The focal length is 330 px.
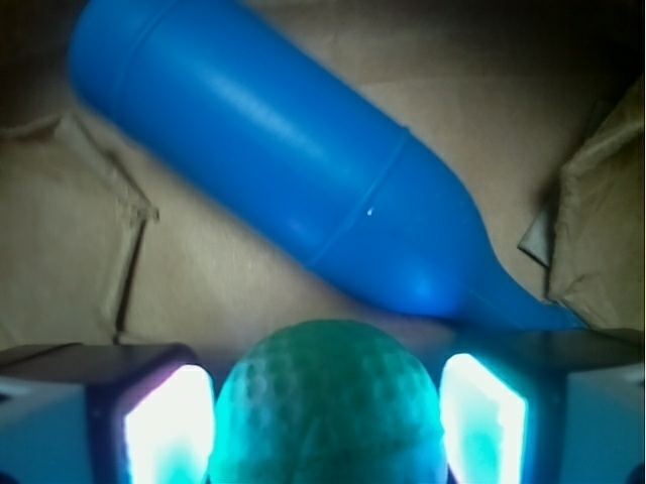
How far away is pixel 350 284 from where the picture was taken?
65 millimetres

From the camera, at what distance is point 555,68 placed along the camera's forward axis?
0.263ft

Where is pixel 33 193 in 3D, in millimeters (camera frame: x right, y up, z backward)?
(-72, 14, -82)

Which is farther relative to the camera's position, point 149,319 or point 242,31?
point 149,319

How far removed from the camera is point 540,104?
0.08 meters

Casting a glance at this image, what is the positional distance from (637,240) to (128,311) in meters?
0.13

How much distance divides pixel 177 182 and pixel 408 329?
0.07 metres

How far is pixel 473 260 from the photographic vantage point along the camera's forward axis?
0.06m

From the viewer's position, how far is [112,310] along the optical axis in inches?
3.09

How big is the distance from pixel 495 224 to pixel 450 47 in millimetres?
46

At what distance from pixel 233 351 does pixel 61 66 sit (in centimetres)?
8.9

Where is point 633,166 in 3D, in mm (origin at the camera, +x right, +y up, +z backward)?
(83, 20, -75)

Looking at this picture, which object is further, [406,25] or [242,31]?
[406,25]

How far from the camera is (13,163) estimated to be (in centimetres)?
8.3

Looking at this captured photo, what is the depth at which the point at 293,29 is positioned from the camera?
8.3cm

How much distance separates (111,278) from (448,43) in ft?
0.34

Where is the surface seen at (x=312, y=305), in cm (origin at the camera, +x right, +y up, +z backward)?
(0.1, -1.4, -7.8)

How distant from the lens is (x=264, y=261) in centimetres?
7.9

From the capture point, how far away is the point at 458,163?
7.9cm

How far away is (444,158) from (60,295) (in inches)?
3.96
